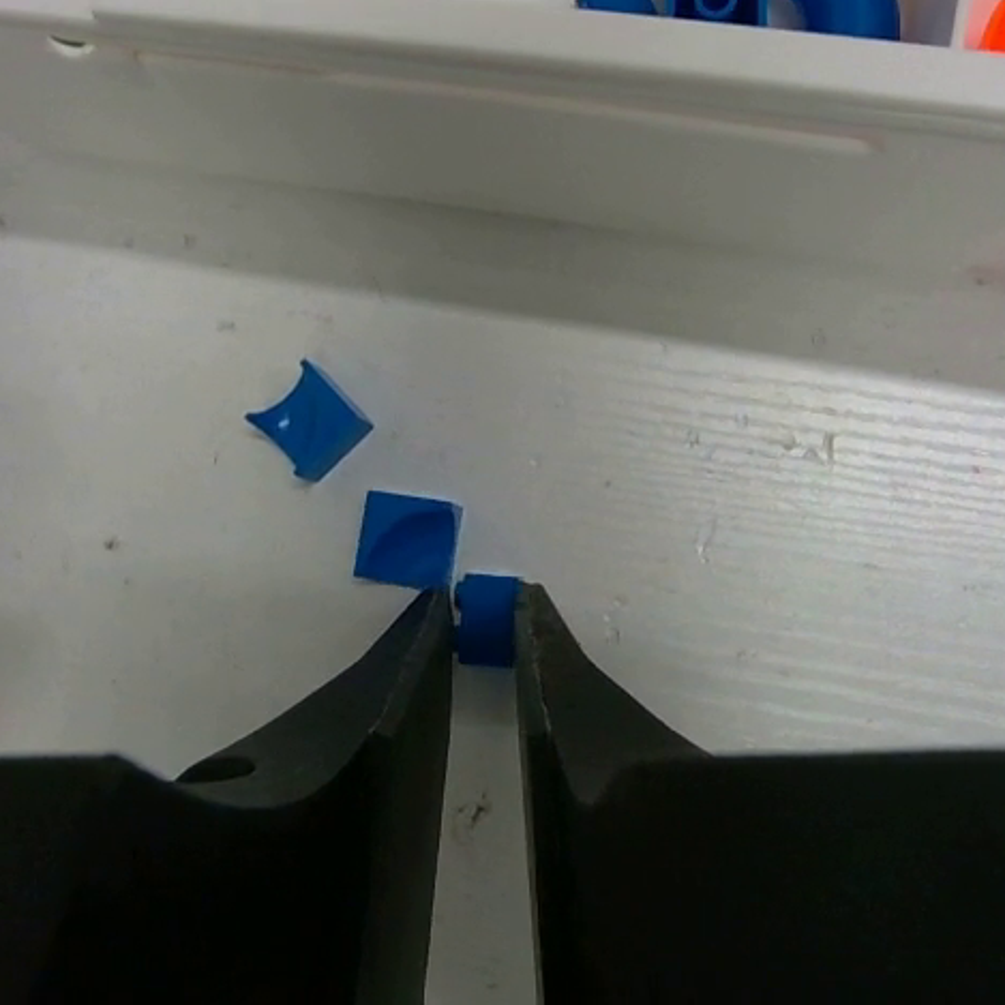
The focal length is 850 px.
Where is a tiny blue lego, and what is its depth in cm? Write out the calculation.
Pixel: (485, 611)
Edges: (480, 666), (489, 574)
Apparent size = √((489 − 480)² + (666 − 574)²) = 92 px
Real size ≈ 1.6 cm
Distance = focal length × real size ÷ apparent size = 850 × 1.6 ÷ 92 = 14.8 cm
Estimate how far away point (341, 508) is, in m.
0.16
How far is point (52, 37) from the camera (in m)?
0.12
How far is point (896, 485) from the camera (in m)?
0.15
